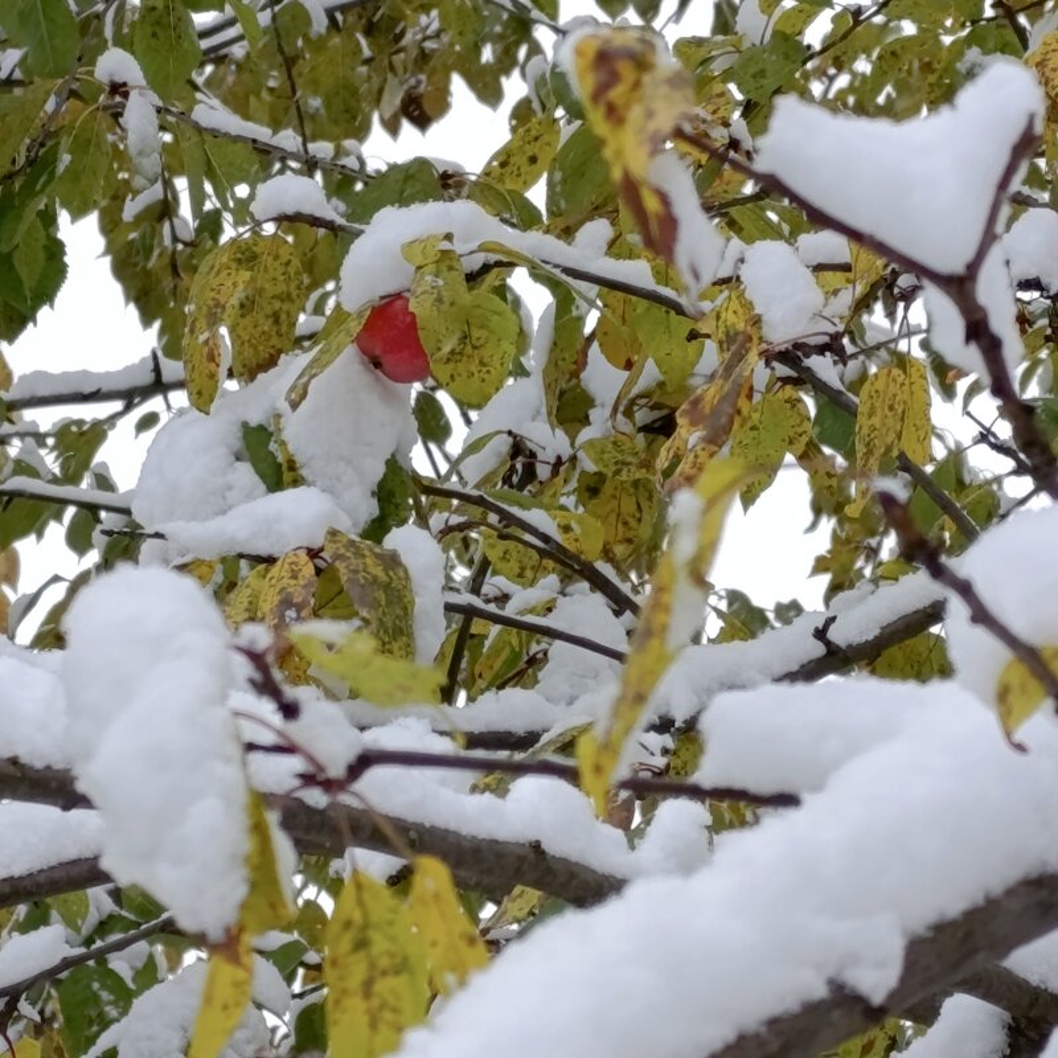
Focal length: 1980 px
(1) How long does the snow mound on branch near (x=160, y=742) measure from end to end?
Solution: 12.9 cm
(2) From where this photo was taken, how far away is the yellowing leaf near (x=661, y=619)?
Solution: 63.3 cm
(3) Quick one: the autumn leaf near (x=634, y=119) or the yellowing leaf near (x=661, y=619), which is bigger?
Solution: the yellowing leaf
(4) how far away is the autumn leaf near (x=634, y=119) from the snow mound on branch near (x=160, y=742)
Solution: 26.0 cm
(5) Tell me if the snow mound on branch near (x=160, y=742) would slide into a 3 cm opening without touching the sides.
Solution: no
